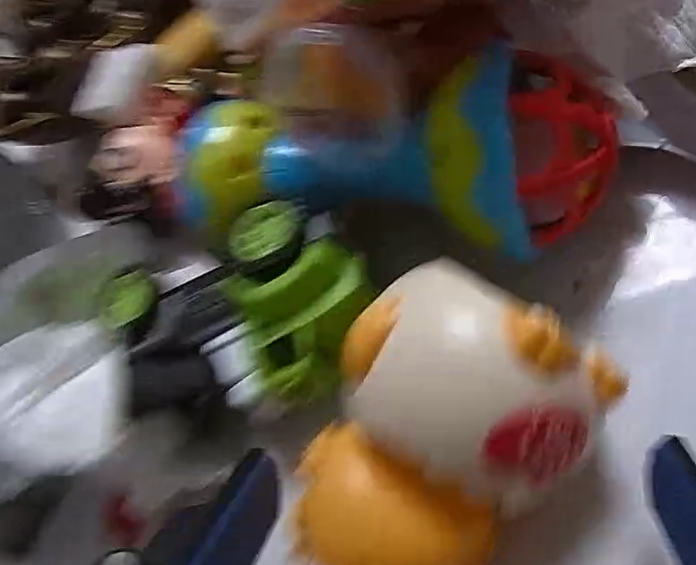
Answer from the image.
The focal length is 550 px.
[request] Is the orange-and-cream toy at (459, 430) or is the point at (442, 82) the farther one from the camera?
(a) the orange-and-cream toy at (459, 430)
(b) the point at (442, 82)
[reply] b
